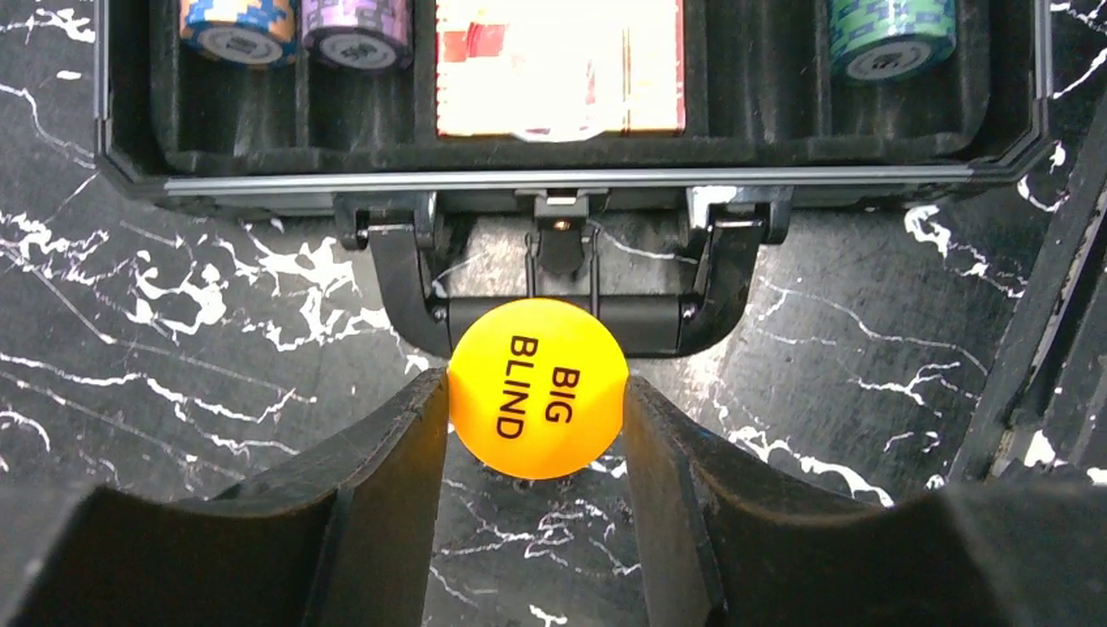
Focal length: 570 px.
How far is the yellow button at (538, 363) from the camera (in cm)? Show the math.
Physical size ~ 4.9 cm
Edge pixels: (538, 299), (538, 478)
Size in pixels = 478 - 299 = 179 px
Depth = focal length * physical size / size in pixels = 570 * 4.9 / 179 = 15.6 cm
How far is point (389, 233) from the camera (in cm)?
19.7
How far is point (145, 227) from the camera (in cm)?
24.1
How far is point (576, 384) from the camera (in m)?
0.148
